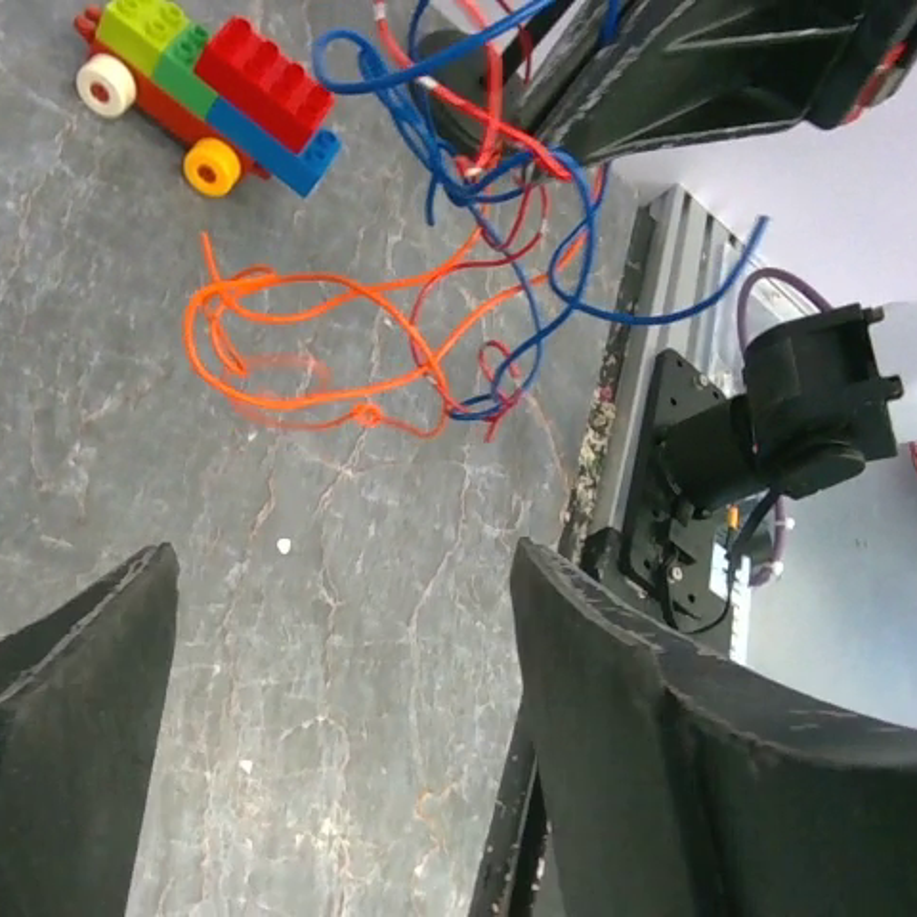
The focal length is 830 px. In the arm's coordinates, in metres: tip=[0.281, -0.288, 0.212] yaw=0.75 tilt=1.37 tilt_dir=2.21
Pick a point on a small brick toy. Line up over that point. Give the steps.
Small brick toy: pixel (232, 96)
Where the gripper would land: (88, 724)
Error right in the image ≈ 0.014 m
Error up in the image ≈ 0.290 m
Image right, in the arm's axes = (cos(yaw), sin(yaw)) = (cos(0.75), sin(0.75)) = (0.732, 0.682)
Image up, in the arm's axes = (-sin(yaw), cos(yaw)) = (-0.682, 0.732)
Move = error right × image right + error up × image up = 0.014 × (0.732, 0.682) + 0.290 × (-0.682, 0.732) = (-0.188, 0.222) m
Goal = tip + move = (0.281, -0.288) + (-0.188, 0.222) = (0.093, -0.066) m
Distance to move = √((-0.188)² + 0.222²) = 0.291 m
Lined up before the move (within 0.02 m)? 0.291 ≥ 0.02, so no
